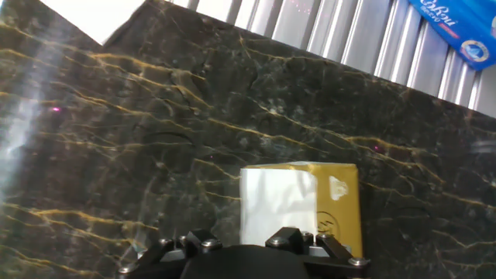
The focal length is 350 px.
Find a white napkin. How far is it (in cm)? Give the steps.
Position in the image: (277, 190)
Edges: (241, 207), (315, 207)
Span in pixels = 315 - 241 = 74 px
Real span ≈ 6.0 cm
Distance = focal length × real span / span in pixels = 350 × 6.0 / 74 = 28.4 cm
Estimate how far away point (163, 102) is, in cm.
32.6
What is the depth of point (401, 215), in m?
0.359
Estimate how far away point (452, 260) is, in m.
0.365
